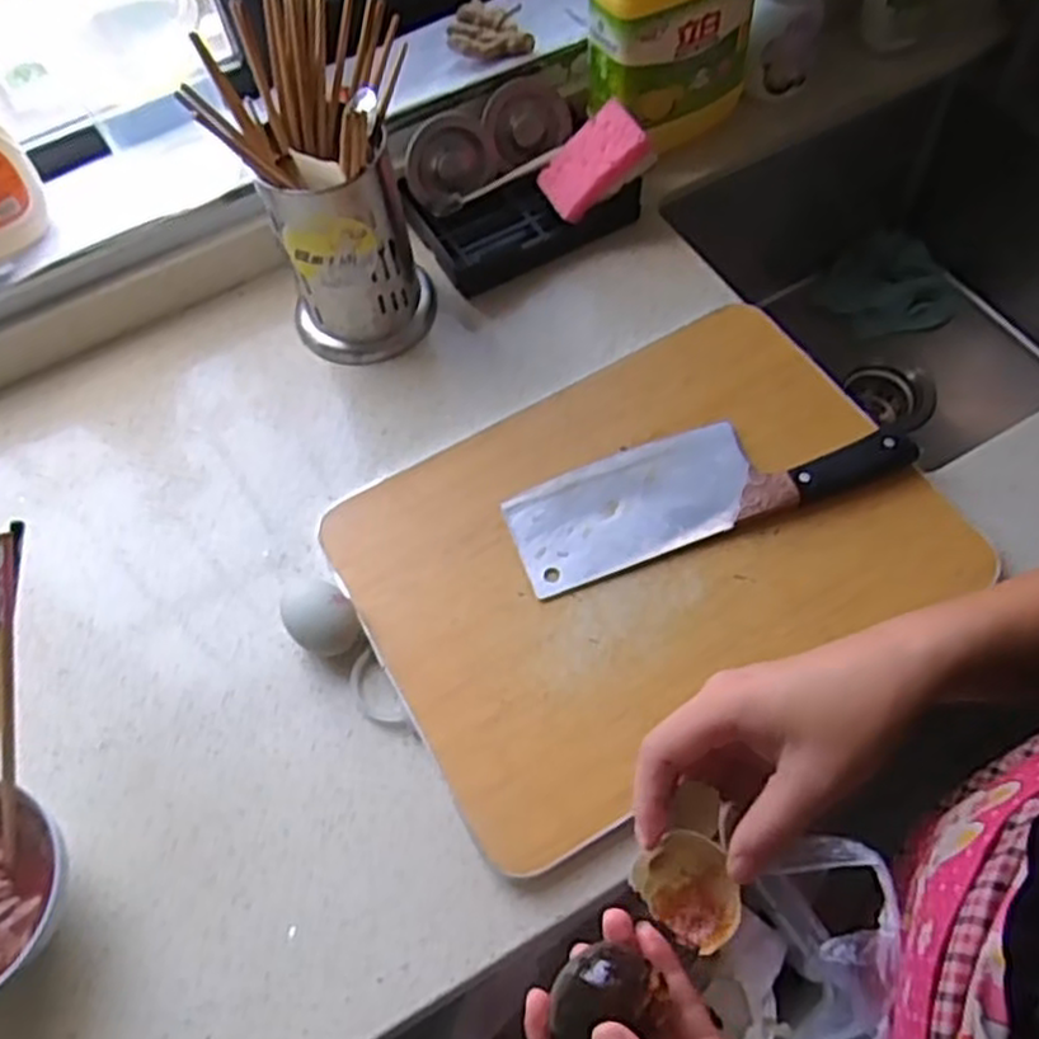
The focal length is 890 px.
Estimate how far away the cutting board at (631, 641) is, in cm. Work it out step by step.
Opposite edges: (405, 710), (870, 420)
Actual size ~ 39.0 cm
Size in the image = sqrt((870 - 405)**2 + (710 - 420)**2) = 548 px
Depth = focal length * actual size / size in the image = 890 * 39.0 / 548 = 63.3 cm
